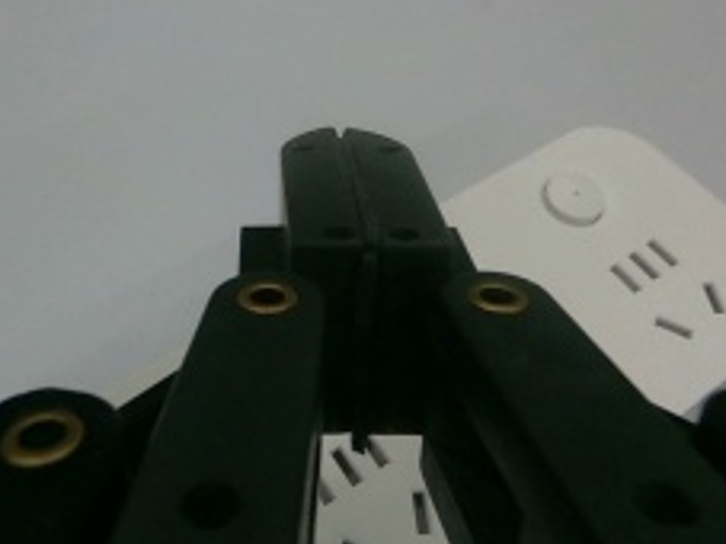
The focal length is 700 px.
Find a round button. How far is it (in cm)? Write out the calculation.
Location: (577, 203)
Edges: (545, 200), (602, 200)
Apparent size = 602 − 545 = 57 px
Real size ≈ 1.4 cm
Distance = focal length × real size ÷ apparent size = 700 × 1.4 ÷ 57 = 17.2 cm
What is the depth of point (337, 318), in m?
0.087
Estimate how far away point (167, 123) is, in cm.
22.8
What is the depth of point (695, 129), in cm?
23.0
